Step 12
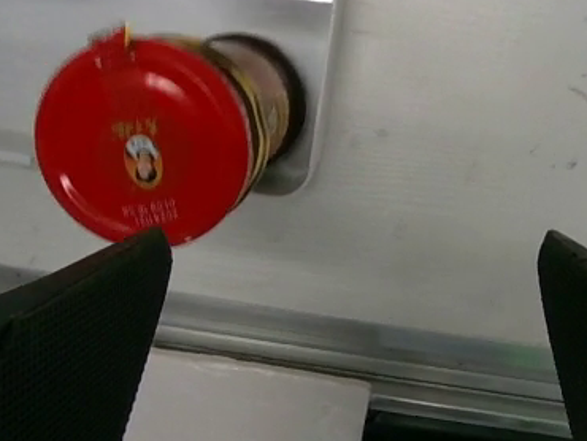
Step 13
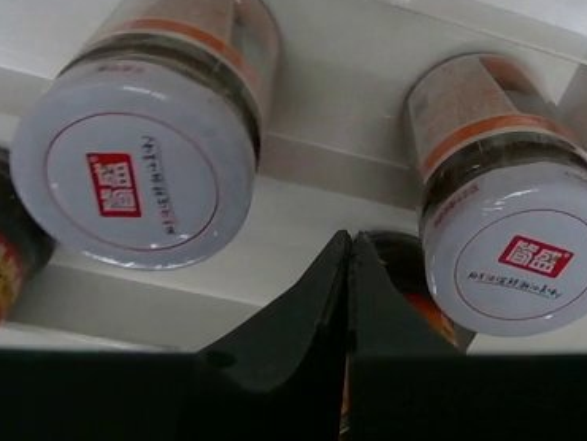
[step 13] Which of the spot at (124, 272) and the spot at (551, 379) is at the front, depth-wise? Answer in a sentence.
It looks like the spot at (551, 379) is nearer.
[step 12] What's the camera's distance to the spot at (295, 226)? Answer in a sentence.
The depth is 33.9 centimetres.
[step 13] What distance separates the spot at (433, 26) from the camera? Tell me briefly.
23.1 centimetres from the camera.
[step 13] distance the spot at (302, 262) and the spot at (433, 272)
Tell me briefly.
Close to 13.2 centimetres.
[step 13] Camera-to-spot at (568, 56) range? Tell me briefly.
Around 20.4 centimetres.
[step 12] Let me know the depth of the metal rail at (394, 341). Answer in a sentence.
It's about 34.9 centimetres away.
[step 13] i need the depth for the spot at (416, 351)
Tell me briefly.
Looks like 7.9 centimetres.
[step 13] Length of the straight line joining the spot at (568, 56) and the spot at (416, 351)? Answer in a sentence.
The distance is about 16.7 centimetres.
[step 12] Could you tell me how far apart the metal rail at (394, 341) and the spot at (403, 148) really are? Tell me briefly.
~11.0 centimetres
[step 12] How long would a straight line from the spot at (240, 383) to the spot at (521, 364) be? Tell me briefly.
15.9 centimetres or so.
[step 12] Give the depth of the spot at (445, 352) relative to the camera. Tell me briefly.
34.6 centimetres.
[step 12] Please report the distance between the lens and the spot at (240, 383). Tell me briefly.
Maybe 36.6 centimetres.
